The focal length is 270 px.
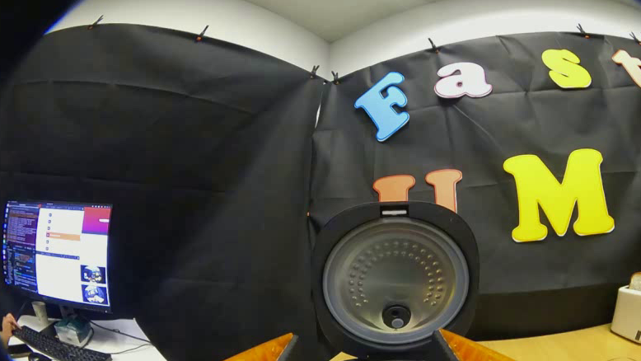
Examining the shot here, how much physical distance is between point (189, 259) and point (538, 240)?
42.37 inches

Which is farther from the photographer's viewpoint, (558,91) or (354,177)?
(354,177)

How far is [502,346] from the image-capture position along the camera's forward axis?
0.44m

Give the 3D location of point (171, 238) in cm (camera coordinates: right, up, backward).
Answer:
(-49.2, -18.4, -73.6)

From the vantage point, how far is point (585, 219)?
17.13 inches

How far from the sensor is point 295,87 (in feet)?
3.96

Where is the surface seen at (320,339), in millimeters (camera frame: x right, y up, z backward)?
(-27, -743, -903)

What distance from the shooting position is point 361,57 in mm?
1772

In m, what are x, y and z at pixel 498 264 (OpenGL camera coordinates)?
(0.499, -0.257, -0.577)

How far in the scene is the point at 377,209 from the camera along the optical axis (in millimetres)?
290

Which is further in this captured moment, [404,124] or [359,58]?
[359,58]

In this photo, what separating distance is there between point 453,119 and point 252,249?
0.90 meters

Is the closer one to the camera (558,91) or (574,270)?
(574,270)

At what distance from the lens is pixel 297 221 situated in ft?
3.44

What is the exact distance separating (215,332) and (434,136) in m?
1.10

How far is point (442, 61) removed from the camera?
938mm

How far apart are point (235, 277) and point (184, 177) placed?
422 mm

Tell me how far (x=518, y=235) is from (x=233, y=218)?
3.026 feet

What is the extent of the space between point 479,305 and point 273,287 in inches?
28.30

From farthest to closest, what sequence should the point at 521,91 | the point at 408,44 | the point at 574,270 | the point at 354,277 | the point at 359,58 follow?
1. the point at 359,58
2. the point at 408,44
3. the point at 521,91
4. the point at 574,270
5. the point at 354,277

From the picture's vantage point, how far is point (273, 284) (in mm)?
895

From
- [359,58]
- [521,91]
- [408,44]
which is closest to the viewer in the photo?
[521,91]

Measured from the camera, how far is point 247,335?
76.3 cm
